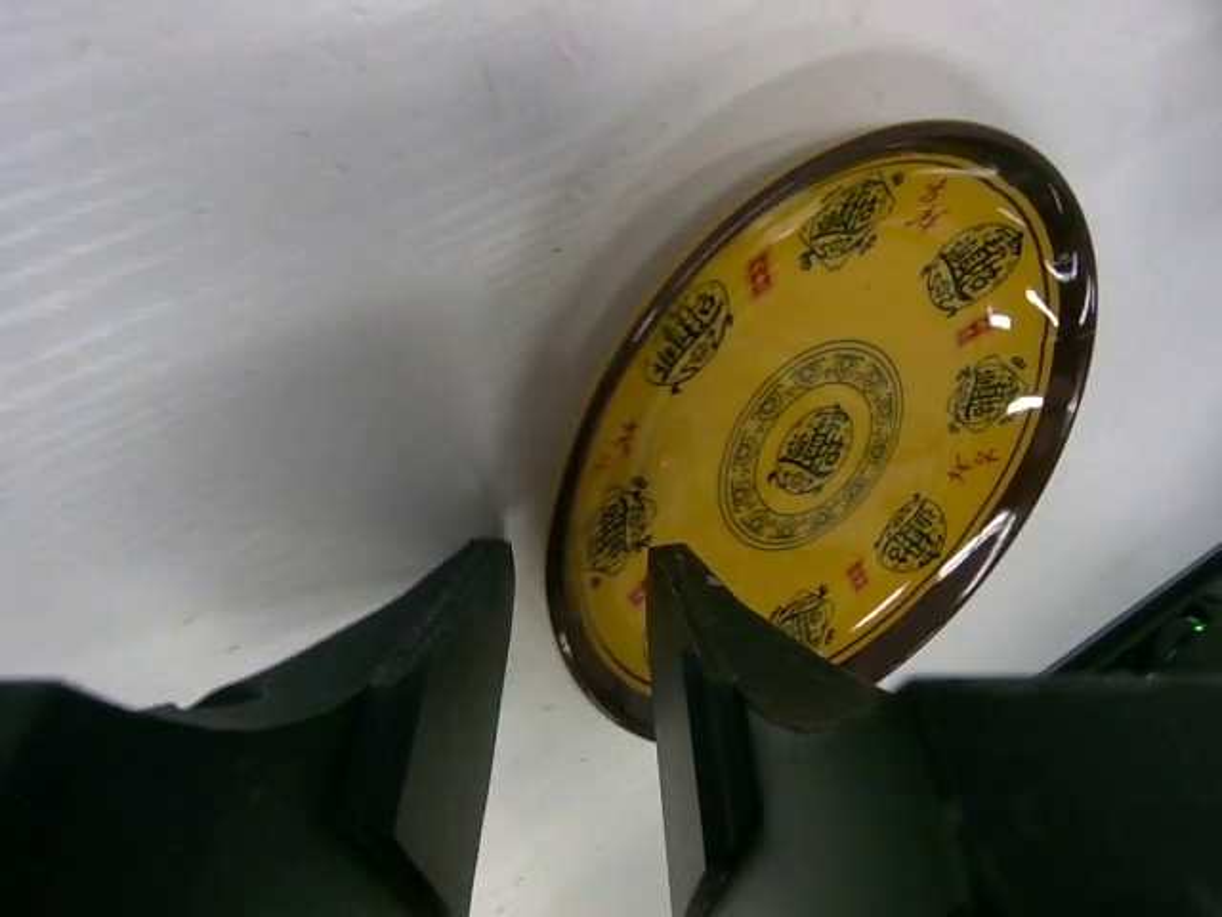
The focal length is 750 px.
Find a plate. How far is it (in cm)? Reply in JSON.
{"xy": [833, 409], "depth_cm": 16.9}
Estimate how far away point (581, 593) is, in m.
0.154
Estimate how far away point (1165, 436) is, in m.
0.265
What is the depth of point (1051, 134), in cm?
16.6
